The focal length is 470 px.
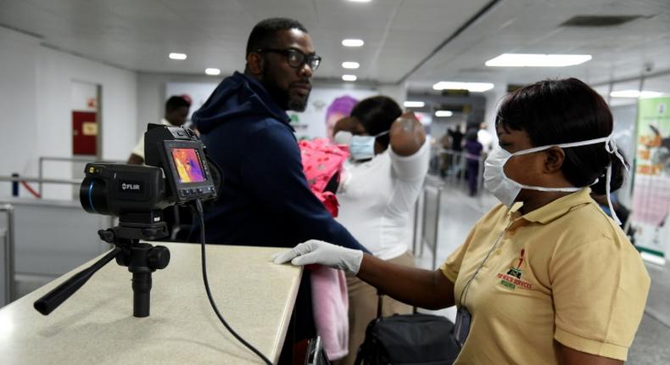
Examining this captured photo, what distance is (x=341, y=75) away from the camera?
34.7 ft

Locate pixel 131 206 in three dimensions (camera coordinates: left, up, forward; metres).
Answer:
(0.34, -0.04, 0.78)

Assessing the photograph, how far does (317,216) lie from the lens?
138 cm

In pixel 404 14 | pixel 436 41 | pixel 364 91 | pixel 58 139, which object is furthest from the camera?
pixel 364 91

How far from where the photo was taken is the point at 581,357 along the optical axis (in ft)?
3.11

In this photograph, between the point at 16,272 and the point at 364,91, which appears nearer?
the point at 16,272

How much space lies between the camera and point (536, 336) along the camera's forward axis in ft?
3.46

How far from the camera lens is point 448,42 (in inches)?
249

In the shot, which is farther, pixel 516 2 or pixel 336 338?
pixel 516 2

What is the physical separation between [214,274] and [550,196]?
853 mm

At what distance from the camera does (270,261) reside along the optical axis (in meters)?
1.23

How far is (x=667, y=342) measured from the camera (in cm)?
369

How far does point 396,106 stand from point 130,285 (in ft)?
6.29

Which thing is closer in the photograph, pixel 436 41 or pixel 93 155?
pixel 436 41

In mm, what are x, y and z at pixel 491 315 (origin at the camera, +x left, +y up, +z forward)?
(-376, -319, 1131)

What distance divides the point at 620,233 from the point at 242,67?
8.94m

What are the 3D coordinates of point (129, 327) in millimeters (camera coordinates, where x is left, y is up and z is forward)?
(357, -251, 816)

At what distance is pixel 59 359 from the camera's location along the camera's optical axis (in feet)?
2.29

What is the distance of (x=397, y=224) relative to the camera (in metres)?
2.39

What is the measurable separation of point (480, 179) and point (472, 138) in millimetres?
2956

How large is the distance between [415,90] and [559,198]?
15.9 m

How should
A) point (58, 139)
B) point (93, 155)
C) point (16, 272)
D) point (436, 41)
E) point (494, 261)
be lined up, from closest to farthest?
point (494, 261) < point (16, 272) < point (436, 41) < point (58, 139) < point (93, 155)

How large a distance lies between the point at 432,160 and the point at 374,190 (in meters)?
13.4
